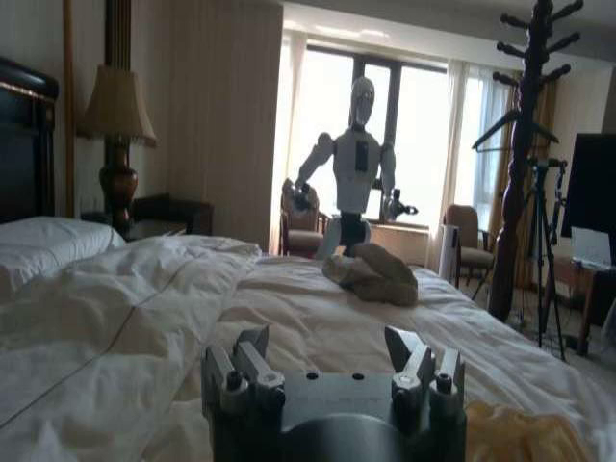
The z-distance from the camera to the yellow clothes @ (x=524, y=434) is 1.7 ft.
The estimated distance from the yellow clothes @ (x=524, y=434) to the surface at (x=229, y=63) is 11.6 ft.
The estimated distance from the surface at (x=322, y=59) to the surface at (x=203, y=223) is 8.8 ft.
